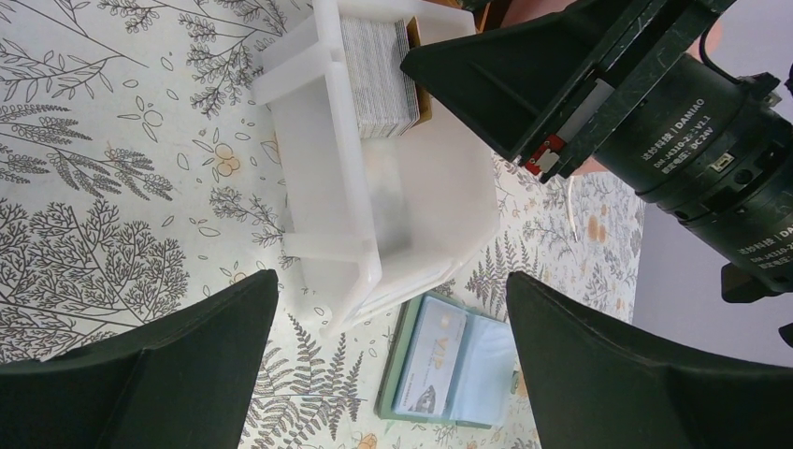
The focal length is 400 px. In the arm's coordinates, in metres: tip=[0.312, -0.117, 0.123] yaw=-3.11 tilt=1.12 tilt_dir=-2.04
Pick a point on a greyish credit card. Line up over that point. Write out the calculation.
Greyish credit card: at (427, 369)
Going straight down, the gripper lands at: (252, 266)
Gap right in the picture ≈ 0.144 m
Gap up in the picture ≈ -0.090 m
Picture right, in the arm's axes = (cos(yaw), sin(yaw)) = (cos(-3.11), sin(-3.11)) = (-1.000, -0.032)
Picture up, in the arm's axes = (-sin(yaw), cos(yaw)) = (0.032, -1.000)
Move = gap right × picture right + gap up × picture up = 0.144 × (-1.000, -0.032) + (-0.090) × (0.032, -1.000) = (-0.147, 0.085) m
Target = tip + move = (0.312, -0.117) + (-0.147, 0.085) = (0.165, -0.032) m
Length of the move = √((-0.147)² + 0.085²) = 0.170 m
Lined up before the move (within 0.02 m)? 0.170 ≥ 0.02, so no
